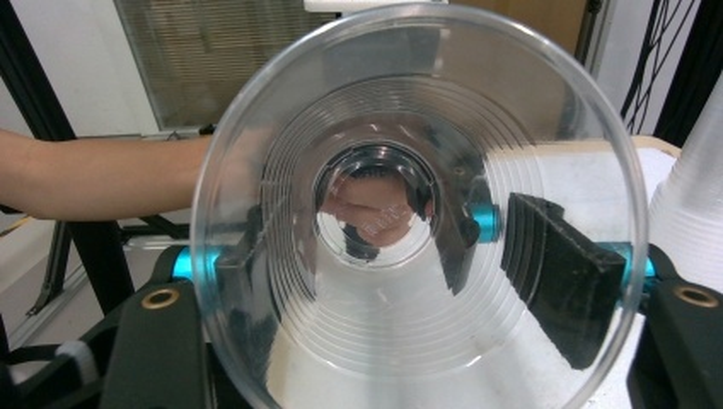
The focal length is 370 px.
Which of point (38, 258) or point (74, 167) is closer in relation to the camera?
point (74, 167)

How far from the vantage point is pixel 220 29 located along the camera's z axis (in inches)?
73.63

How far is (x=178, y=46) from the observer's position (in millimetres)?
1901

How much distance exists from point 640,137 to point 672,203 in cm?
37.9

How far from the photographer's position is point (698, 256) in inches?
9.83

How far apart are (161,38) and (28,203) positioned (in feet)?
6.16

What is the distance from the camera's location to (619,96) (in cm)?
178.4

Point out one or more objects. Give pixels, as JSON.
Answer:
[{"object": "open cup", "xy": [408, 109]}]

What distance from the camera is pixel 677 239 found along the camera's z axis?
0.838 ft

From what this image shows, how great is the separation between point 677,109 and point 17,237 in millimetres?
2422

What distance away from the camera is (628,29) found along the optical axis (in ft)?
5.38

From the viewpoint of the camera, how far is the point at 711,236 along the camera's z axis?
242mm

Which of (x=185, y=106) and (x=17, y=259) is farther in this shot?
(x=185, y=106)

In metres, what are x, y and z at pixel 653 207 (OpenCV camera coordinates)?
(0.220, 0.002, 0.276)

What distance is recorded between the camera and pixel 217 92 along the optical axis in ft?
6.70

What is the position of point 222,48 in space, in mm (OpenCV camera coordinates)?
(-721, -811, 1923)

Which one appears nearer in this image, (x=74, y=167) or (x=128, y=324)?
(x=128, y=324)

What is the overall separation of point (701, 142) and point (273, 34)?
1982 millimetres
